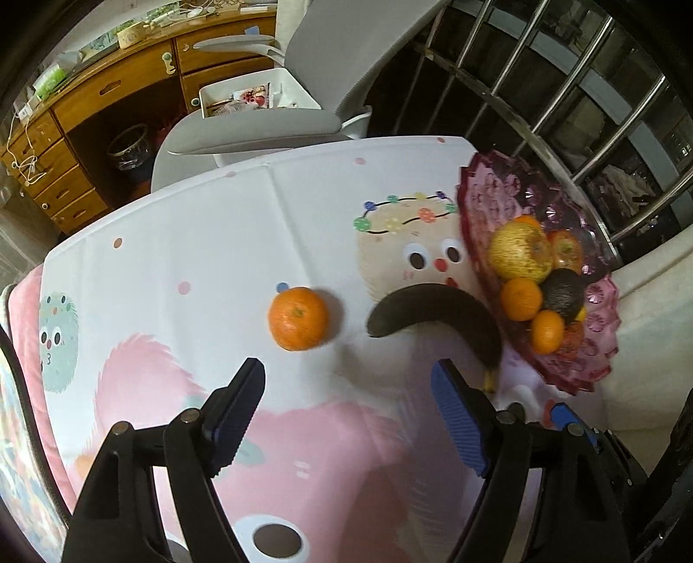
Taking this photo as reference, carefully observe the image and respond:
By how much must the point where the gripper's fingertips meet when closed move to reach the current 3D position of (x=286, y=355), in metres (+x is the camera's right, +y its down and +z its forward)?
(-0.046, 0.013, 0.069)

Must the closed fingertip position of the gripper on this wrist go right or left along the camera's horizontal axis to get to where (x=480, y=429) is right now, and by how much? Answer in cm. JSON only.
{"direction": "right", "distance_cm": 4.2}

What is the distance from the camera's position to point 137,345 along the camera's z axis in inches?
6.99

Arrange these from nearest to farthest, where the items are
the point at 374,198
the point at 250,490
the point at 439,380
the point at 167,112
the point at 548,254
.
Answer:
the point at 439,380, the point at 250,490, the point at 548,254, the point at 374,198, the point at 167,112

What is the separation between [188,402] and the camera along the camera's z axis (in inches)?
6.79

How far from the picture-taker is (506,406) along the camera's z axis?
8.28 inches

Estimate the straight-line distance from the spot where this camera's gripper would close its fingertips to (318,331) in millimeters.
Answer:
55

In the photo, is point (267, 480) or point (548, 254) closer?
point (267, 480)

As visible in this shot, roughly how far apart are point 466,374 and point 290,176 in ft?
0.866

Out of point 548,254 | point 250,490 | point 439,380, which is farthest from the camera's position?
point 548,254

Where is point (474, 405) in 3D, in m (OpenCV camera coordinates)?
(0.043, 0.038, 0.077)

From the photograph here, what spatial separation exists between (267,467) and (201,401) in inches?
2.84

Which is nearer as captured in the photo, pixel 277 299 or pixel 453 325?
pixel 277 299

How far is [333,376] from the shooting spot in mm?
200

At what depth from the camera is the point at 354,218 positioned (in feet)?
0.833

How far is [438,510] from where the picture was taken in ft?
0.550

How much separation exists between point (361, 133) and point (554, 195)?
13.66 inches

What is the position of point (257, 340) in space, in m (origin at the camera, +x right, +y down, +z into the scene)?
(-0.069, 0.036, 0.200)

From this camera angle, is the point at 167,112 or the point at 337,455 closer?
the point at 337,455

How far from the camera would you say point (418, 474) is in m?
0.179

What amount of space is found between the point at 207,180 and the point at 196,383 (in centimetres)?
20.7

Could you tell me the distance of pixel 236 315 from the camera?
203mm

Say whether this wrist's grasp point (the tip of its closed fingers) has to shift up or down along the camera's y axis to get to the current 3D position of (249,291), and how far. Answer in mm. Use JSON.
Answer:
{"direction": "up", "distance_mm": 37}

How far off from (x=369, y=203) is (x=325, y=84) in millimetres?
348

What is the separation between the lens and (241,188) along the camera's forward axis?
24.7 centimetres

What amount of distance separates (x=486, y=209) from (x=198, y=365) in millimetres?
318

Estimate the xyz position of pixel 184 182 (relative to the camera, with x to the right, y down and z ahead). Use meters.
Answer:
(-0.180, -0.125, 0.240)
